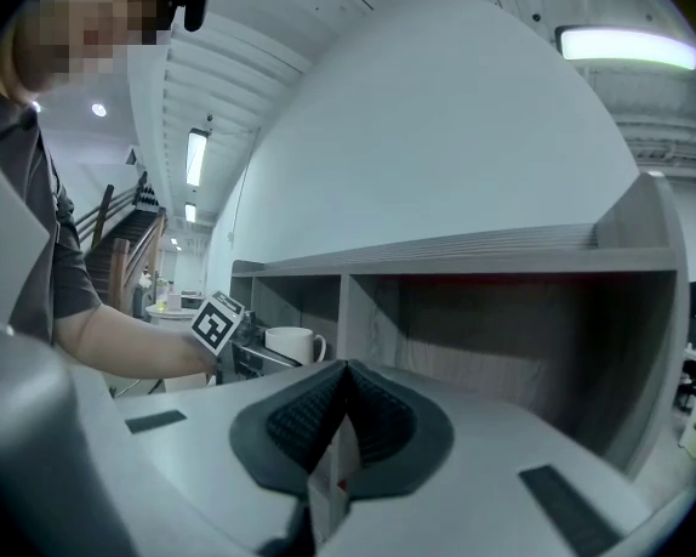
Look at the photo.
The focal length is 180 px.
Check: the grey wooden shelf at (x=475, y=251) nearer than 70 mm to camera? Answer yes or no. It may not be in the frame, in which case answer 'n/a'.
No

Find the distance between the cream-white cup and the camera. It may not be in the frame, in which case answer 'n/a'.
About 273 mm

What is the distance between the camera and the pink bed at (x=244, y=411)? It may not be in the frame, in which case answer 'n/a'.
n/a

